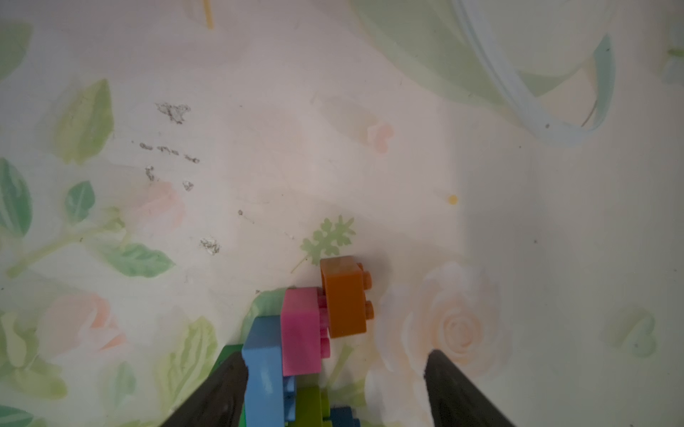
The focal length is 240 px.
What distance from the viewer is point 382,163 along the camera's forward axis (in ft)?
0.51

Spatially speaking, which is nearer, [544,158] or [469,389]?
[469,389]

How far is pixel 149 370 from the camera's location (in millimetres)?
150

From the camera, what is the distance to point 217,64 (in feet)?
0.44

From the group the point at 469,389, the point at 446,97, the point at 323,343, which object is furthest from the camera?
the point at 446,97

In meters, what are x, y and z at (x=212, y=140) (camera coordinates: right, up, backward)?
(-0.071, 0.045, -0.139)

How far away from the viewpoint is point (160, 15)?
0.421ft

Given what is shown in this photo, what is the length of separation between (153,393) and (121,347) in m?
0.03

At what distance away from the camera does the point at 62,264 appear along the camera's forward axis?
0.448 feet

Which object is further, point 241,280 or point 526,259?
point 526,259

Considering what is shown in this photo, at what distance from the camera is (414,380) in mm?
172

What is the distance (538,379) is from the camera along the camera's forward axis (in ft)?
0.61

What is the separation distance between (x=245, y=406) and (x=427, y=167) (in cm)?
16.7

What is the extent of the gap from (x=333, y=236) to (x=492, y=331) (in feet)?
0.45

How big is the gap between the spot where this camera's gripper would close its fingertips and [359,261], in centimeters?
6.8

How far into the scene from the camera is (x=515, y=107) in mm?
163

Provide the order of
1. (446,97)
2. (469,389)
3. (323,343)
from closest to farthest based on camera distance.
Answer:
(469,389) → (323,343) → (446,97)

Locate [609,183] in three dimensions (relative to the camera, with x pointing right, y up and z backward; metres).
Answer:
(0.202, 0.028, -0.176)

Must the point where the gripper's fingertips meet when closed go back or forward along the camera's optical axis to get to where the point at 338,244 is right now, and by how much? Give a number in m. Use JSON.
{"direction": "forward", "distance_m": 0.060}

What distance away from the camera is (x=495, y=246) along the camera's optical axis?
168 millimetres

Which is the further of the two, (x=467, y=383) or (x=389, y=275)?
(x=389, y=275)

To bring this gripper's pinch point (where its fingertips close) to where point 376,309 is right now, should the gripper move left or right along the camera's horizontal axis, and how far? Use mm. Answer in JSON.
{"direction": "right", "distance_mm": 27}

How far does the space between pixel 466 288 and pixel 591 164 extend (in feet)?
0.41

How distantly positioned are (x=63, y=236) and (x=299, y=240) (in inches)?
5.21

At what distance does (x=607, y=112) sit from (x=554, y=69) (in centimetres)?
5.3

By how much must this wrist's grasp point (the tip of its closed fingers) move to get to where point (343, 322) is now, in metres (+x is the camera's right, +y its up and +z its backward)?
(0.003, 0.002, -0.029)

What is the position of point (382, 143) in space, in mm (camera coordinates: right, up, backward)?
(30, 48, -154)
